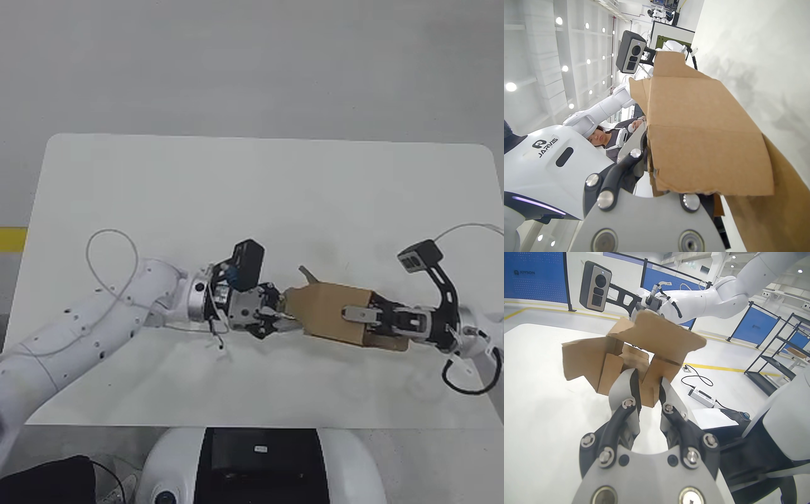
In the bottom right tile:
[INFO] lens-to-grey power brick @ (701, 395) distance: 4.0 feet
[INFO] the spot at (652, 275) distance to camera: 7.1 feet
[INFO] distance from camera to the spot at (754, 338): 11.2 feet
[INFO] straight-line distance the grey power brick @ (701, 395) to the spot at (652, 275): 8.1 feet
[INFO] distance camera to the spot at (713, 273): 11.6 feet
